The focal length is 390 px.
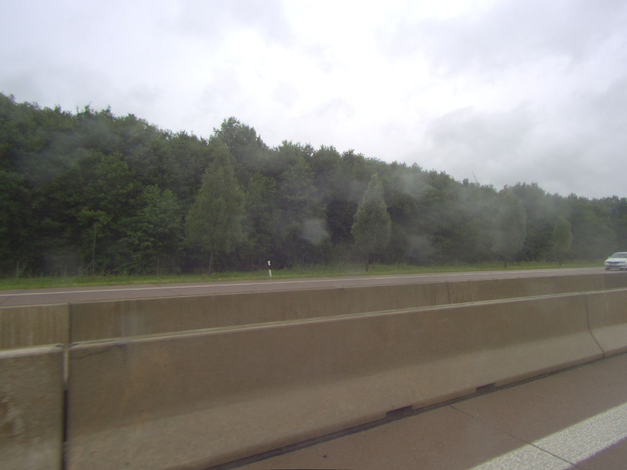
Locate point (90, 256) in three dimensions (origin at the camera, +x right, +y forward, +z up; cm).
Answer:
(-2096, 3608, -193)

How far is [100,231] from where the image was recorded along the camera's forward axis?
35.2 meters

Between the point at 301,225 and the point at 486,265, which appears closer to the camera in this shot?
the point at 486,265

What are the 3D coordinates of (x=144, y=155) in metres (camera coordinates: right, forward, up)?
(-17.85, 40.48, 8.01)

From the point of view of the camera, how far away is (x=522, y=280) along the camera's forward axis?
8.43 m

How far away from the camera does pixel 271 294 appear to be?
5353mm

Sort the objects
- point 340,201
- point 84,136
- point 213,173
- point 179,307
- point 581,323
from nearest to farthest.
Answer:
1. point 179,307
2. point 581,323
3. point 213,173
4. point 84,136
5. point 340,201

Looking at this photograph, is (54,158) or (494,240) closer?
(54,158)

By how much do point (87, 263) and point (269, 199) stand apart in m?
20.2

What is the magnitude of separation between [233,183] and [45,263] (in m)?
20.7

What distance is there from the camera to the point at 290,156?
172 feet

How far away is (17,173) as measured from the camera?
33.6 metres

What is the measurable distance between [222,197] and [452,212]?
4005cm

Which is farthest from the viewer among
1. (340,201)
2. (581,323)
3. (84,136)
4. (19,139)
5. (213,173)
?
(340,201)

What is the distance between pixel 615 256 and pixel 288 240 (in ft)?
108

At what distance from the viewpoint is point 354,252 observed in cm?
5560

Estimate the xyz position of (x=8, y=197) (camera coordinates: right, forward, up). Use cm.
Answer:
(-2585, 3249, 308)

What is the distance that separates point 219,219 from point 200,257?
10.8 meters

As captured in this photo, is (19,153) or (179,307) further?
(19,153)

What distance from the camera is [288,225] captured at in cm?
4634

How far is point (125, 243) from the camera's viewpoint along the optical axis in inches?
1466

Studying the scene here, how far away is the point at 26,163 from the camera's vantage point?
34.4 m

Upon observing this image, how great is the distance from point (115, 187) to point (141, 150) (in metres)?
5.24
